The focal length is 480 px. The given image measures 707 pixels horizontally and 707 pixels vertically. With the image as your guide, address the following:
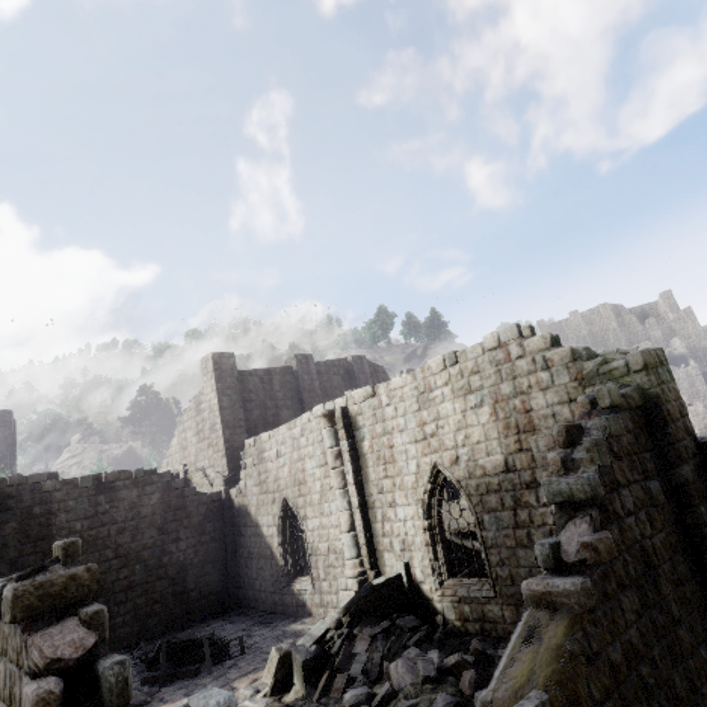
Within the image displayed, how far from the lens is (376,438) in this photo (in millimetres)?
15705

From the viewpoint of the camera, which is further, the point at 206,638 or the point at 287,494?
the point at 287,494

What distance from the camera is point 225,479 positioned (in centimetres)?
2392

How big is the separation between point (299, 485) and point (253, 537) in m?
4.66

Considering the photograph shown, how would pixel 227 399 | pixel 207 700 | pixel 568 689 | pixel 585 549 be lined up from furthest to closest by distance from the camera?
pixel 227 399, pixel 585 549, pixel 568 689, pixel 207 700

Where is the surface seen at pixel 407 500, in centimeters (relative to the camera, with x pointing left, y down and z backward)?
(-163, 431, -1463)

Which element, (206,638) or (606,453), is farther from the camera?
(206,638)

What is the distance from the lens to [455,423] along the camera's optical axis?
13126 millimetres

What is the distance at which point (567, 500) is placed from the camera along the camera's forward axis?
7444 millimetres

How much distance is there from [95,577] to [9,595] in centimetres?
76

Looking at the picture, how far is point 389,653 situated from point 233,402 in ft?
52.3

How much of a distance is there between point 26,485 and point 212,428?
781cm

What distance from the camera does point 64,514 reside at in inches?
797

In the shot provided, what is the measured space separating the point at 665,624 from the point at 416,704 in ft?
14.2

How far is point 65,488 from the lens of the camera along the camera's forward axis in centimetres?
2050

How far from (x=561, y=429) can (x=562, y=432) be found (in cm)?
5

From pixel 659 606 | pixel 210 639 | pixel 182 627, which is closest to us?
pixel 659 606

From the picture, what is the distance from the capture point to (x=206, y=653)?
15.4m

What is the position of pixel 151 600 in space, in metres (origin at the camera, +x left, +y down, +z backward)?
(8.06, 9.92, -21.23)

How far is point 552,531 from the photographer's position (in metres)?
11.0

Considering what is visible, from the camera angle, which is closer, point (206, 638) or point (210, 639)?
point (206, 638)

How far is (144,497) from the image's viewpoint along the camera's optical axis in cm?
2206

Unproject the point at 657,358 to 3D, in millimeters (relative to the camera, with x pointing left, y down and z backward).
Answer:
(-6293, 121, -9609)
